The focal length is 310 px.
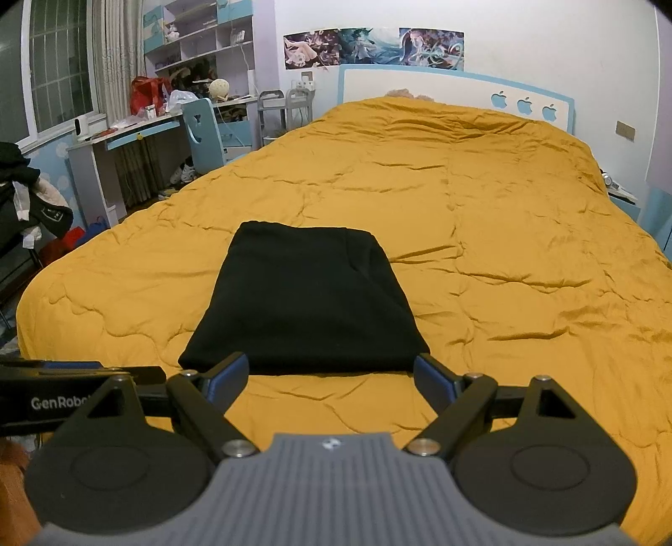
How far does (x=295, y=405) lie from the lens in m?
0.311

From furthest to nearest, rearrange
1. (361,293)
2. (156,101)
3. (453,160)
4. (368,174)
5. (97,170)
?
(156,101) → (97,170) → (453,160) → (368,174) → (361,293)

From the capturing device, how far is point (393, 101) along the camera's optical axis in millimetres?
1608

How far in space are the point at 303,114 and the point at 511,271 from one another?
1.970 m

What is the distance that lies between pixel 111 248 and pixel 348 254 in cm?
53.4

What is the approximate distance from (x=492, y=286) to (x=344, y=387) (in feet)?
1.066

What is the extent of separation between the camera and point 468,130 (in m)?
1.466

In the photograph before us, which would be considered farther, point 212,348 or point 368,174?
point 368,174

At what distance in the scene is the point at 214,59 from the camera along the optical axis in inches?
79.58

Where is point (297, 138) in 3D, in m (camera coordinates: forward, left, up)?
(1.389, 0.194, 0.691)

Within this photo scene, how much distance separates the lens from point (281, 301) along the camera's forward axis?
1.454 ft

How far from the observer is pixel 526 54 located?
4.414ft

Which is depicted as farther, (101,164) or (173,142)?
(173,142)

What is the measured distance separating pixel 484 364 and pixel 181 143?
3.005 m

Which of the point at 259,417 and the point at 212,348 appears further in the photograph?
the point at 212,348

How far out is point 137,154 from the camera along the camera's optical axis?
2.222 metres

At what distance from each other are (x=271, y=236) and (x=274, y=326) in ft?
0.818

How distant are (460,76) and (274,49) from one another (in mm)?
1374

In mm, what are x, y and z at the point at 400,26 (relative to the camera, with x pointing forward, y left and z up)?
(1560, -412, 1716)

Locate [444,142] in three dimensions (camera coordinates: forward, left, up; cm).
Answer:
(145.3, -54.9, 73.2)

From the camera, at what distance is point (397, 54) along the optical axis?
169.0cm

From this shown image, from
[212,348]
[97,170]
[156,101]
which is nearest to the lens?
[212,348]

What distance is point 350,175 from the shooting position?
0.985 meters
